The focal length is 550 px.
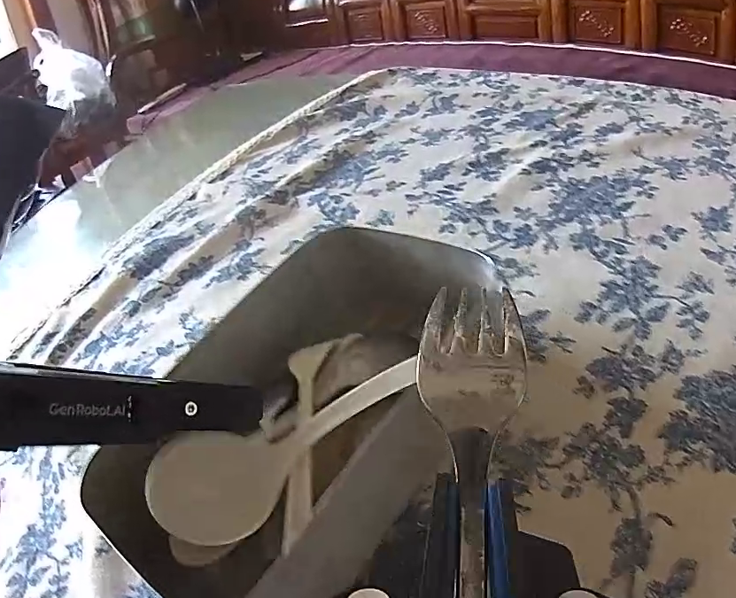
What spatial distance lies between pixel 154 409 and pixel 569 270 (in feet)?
0.828

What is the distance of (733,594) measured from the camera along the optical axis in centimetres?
14.9

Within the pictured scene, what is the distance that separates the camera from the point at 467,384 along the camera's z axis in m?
0.127

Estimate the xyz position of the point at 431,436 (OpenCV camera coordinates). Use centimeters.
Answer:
(2.6, 5.8, 22.5)

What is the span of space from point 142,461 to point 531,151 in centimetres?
38.7

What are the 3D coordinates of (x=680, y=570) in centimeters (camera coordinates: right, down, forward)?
(11.7, 10.3, 16.5)

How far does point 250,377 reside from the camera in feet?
0.970

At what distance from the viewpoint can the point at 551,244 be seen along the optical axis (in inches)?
13.37

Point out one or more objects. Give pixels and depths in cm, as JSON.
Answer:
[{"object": "metal fork", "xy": [472, 368], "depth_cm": 12.9}, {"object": "bin", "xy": [377, 475], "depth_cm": 19.8}, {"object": "white spoon", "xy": [218, 488], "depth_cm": 22.5}]

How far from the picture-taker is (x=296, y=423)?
255mm

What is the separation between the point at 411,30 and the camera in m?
1.414

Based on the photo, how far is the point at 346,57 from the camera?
1404mm

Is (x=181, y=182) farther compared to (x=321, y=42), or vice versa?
(x=321, y=42)

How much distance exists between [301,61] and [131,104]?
0.601 metres

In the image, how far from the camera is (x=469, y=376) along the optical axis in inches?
5.05

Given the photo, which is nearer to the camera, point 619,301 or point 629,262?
point 619,301

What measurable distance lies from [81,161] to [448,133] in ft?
4.920
